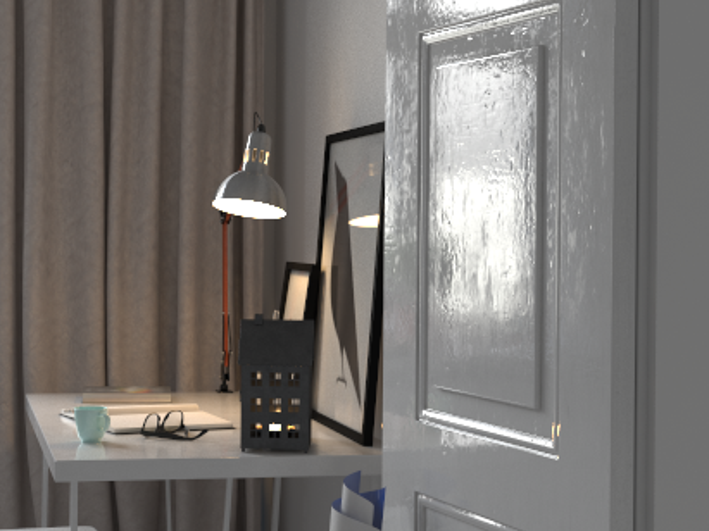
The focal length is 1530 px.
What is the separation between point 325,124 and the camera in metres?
3.58

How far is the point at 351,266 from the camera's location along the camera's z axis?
3098mm

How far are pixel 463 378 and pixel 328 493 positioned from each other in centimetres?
133

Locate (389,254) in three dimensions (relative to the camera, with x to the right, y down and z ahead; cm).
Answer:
(6, -2, 251)

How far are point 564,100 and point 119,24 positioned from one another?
6.88 ft

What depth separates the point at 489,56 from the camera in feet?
7.22

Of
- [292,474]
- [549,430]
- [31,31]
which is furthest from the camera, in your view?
[31,31]

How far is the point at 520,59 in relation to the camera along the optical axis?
2119 millimetres

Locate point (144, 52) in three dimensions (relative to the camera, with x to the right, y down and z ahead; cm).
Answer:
(-55, -55, 393)

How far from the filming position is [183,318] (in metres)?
3.87

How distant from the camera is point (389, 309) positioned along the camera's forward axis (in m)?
2.51

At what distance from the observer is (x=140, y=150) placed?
3.92 meters

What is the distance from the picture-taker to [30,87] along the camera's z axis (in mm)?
3799

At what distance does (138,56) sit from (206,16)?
20 centimetres

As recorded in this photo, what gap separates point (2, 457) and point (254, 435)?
45.7 inches

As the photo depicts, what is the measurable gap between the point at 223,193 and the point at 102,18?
34.3 inches

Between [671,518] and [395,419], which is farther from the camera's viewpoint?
[395,419]

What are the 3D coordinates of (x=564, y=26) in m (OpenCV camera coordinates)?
(0.27, -0.31, 2.01)

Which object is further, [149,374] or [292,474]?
[149,374]

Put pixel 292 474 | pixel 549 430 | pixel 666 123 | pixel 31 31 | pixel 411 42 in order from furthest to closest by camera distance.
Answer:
pixel 31 31, pixel 292 474, pixel 411 42, pixel 549 430, pixel 666 123

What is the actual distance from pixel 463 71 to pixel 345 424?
1.00 m

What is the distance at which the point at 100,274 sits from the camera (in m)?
3.87

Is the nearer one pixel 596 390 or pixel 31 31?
pixel 596 390
